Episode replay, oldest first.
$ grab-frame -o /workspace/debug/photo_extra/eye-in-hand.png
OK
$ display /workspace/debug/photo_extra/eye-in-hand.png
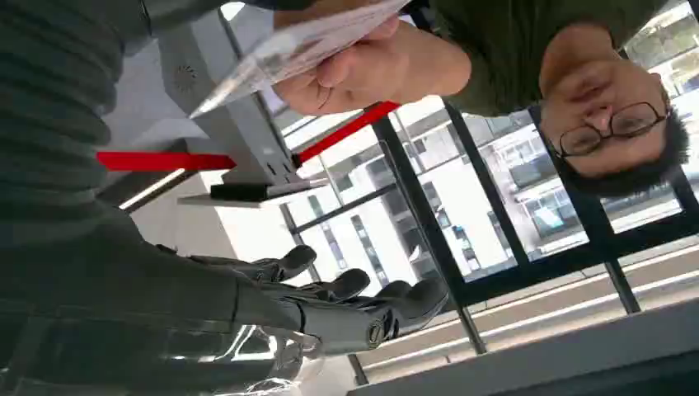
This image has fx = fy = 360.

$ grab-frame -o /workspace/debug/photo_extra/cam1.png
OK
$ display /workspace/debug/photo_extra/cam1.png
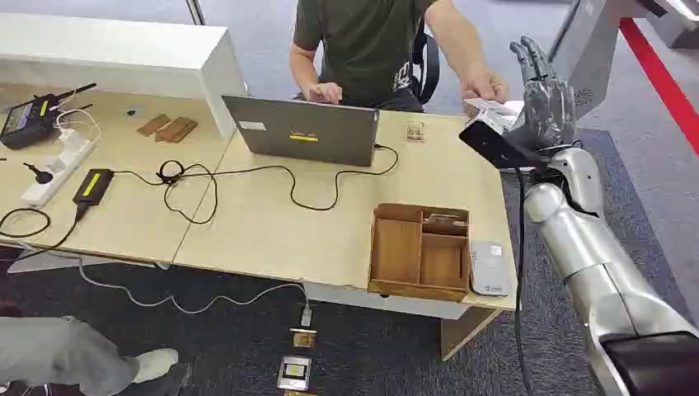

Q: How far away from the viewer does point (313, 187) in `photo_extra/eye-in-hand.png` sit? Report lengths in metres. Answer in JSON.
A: {"estimate_m": 1.37}
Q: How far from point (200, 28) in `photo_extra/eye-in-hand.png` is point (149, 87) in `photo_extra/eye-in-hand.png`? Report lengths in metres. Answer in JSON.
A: {"estimate_m": 1.10}
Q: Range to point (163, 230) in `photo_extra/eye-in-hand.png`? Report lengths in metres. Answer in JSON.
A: {"estimate_m": 3.31}
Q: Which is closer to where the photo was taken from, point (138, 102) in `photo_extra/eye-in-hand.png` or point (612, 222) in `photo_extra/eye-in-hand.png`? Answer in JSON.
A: {"estimate": "point (138, 102) in `photo_extra/eye-in-hand.png`"}
